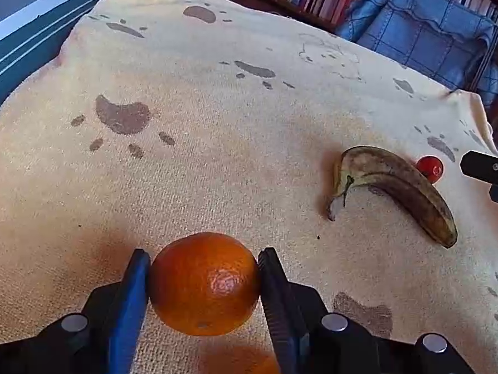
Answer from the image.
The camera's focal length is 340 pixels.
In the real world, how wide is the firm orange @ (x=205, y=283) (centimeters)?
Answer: 3.5
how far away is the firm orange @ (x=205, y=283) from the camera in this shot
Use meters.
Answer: 0.100
